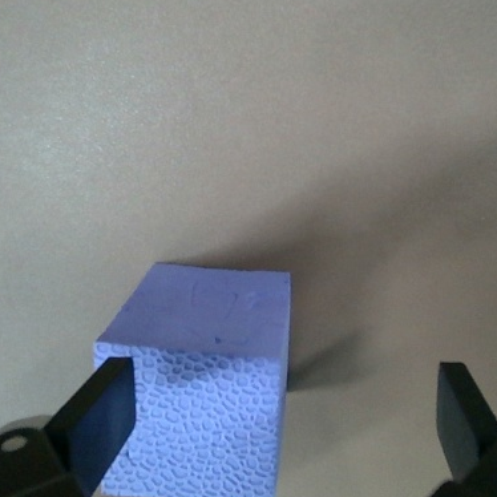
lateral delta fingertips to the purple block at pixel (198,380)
Best guess: 3cm to the left.
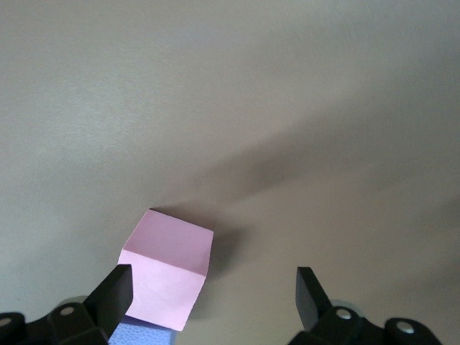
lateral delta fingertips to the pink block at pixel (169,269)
Best guess: 3cm to the left.
